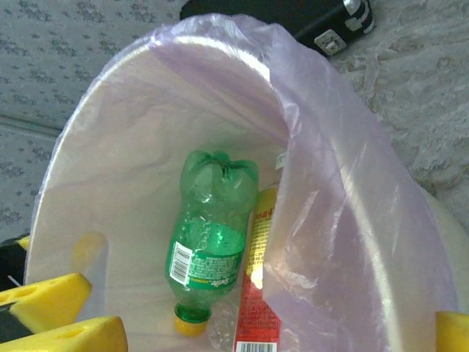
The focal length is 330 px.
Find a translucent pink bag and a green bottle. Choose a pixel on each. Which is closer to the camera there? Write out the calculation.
Translucent pink bag: pixel (180, 110), depth ≈ 21.1 cm
Green bottle: pixel (217, 186), depth ≈ 24.5 cm
Compare the depths: 21.1 < 24.5
Answer: translucent pink bag
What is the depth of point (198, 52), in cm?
13.8
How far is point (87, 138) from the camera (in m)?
0.217
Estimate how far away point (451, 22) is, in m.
0.354
